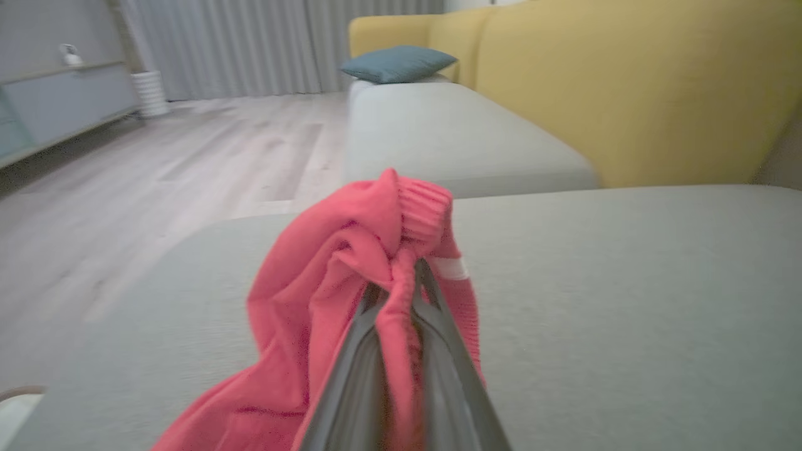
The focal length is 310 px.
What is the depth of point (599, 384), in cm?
21.4
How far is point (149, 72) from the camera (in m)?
2.517
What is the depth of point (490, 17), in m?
1.348
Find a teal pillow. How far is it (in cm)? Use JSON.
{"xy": [405, 63], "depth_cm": 153.5}
